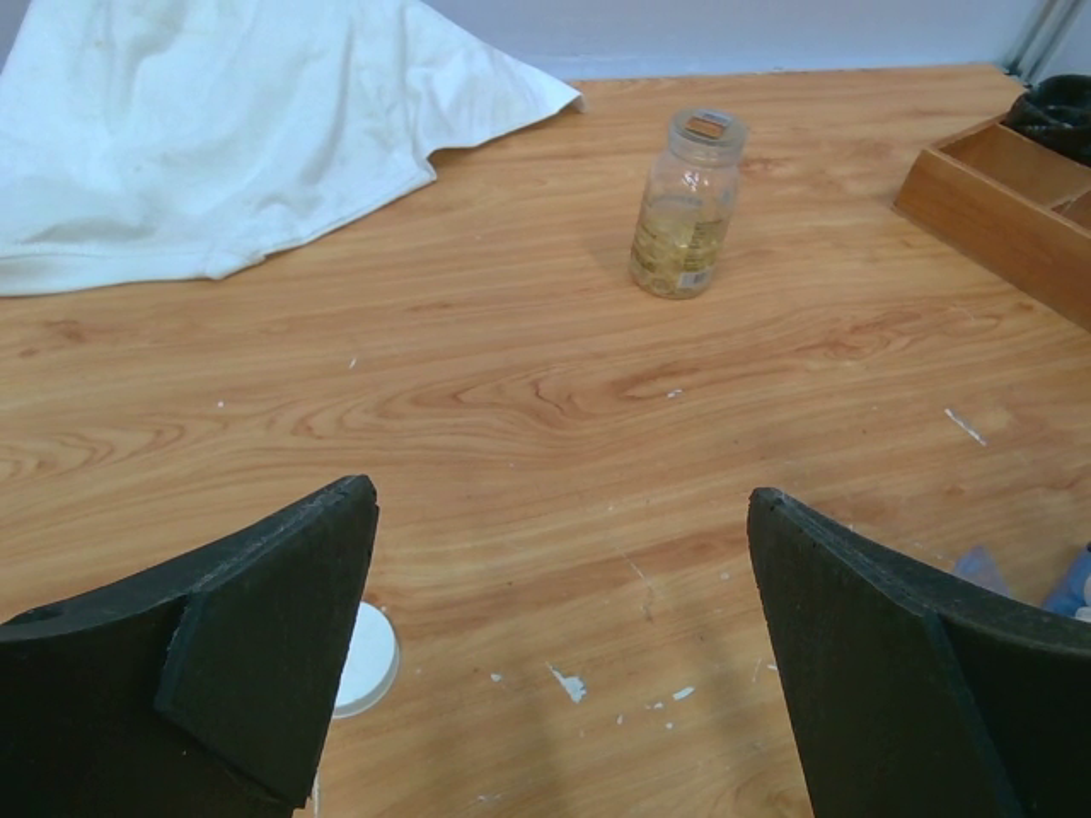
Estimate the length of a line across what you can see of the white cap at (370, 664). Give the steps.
Real size ≈ 3.4 cm
Edge pixels: (358, 713), (383, 616)
Apparent size = √((383 - 358)² + (713 - 616)²) = 100 px
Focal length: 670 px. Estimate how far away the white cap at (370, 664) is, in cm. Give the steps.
Distance from the camera = focal length × real size / apparent size = 670 × 3.4 / 100 = 22.8 cm
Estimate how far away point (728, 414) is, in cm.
34.1
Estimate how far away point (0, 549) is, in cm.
26.1
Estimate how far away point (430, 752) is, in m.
0.23
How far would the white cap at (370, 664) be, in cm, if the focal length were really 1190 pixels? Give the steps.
Distance from the camera = focal length × real size / apparent size = 1190 × 3.4 / 100 = 40.5 cm
